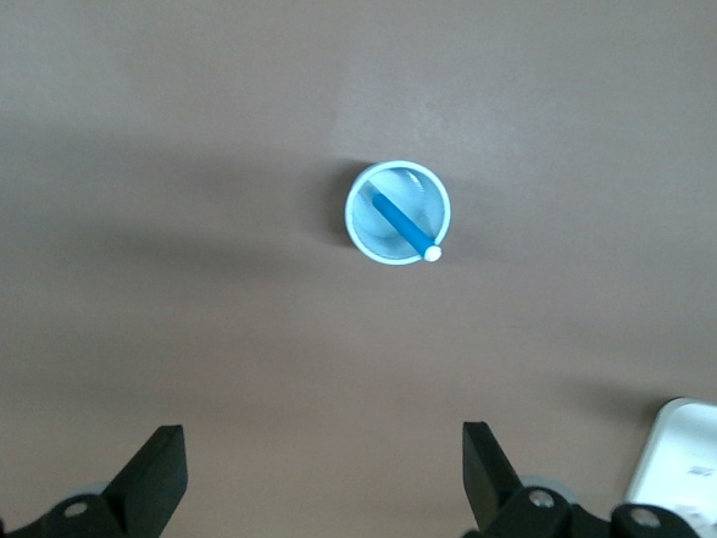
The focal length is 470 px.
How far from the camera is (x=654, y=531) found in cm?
9.2

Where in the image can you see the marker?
(400, 221)

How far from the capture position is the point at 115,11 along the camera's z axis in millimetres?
438

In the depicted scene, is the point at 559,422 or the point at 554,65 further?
the point at 559,422

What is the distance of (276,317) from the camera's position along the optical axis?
0.521 metres

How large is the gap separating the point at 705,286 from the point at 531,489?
1.833ft

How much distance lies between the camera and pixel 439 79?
46.9 cm

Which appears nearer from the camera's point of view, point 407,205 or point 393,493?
point 407,205

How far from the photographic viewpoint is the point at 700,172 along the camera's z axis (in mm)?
506

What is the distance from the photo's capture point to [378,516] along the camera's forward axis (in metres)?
0.592

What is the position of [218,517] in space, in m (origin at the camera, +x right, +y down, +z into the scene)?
(-0.172, 0.306, 0.580)

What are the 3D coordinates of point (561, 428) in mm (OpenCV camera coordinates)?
(246, 194, 574)

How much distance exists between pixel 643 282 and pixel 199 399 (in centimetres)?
52.3

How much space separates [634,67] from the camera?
47.5cm

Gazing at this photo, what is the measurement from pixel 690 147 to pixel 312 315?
44.4 centimetres

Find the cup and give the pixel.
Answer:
[370,239]

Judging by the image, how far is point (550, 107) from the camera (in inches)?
18.93

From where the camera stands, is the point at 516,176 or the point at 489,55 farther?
the point at 516,176

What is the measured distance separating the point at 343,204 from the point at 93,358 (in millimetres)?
326
